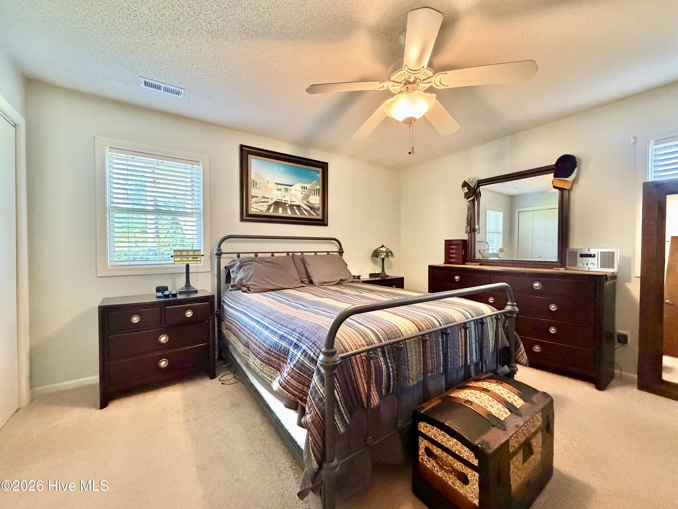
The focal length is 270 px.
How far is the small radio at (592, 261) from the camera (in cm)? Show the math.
Edges: (566, 258), (618, 260)
Real size ≈ 47.3 cm
Size in the image = √((618 - 566)² + (260 - 258)²) = 52 px
Depth = focal length · real size / size in the image = 270 · 47.3 / 52 = 245.6 cm
